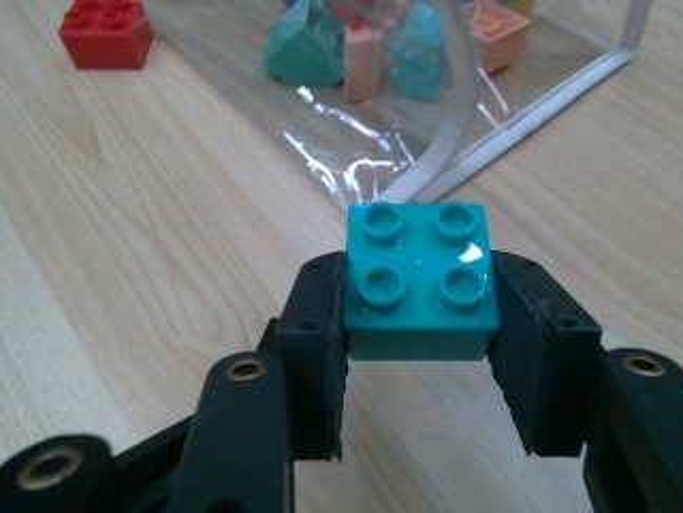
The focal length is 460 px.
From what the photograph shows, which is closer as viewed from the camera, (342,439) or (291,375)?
(291,375)

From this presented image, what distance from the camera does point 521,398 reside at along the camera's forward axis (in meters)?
0.08

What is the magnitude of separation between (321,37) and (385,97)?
0.132 feet

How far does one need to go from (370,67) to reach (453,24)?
0.09 metres

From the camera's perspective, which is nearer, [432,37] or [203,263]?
[203,263]

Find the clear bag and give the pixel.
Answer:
(526, 129)

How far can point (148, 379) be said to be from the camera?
0.15 metres

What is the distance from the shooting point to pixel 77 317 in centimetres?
16.3

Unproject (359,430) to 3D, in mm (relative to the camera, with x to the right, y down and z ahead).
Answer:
(6, 53, 140)

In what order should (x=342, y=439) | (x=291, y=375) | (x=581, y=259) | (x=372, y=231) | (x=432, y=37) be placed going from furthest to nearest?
(x=432, y=37) > (x=581, y=259) > (x=342, y=439) > (x=372, y=231) > (x=291, y=375)

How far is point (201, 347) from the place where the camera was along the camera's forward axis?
156mm

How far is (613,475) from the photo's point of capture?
0.201 ft

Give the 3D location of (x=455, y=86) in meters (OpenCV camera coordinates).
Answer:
(0.037, -0.054, 0.146)

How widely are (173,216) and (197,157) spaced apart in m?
0.03

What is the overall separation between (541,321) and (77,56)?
25.0 cm

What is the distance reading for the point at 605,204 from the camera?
18.9 cm

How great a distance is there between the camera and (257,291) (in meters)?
0.17

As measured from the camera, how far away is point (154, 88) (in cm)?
23.1
